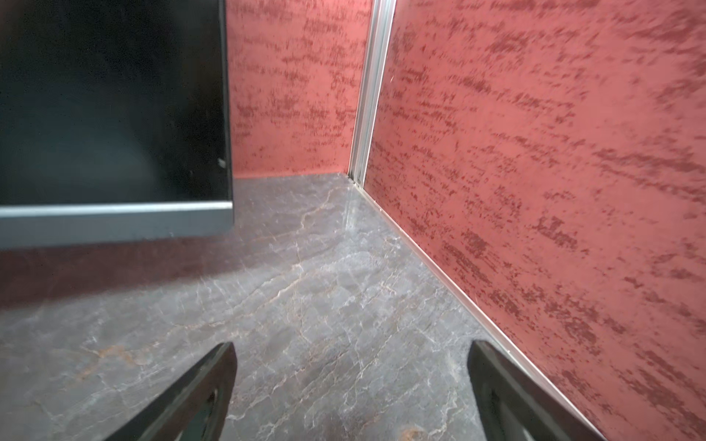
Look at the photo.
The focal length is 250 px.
[request] How far away from the viewer does the surface at (x=263, y=177) sit?
[reply] 48.6 centimetres
[request] The surface at (x=435, y=129) — depth?
[reply] 39.7 centimetres
[request] Guess how far the surface at (x=477, y=201) is from the lens.
[reply] 34.0 centimetres
[request] distance camera the surface at (x=112, y=211)
[reply] 11.0 centimetres
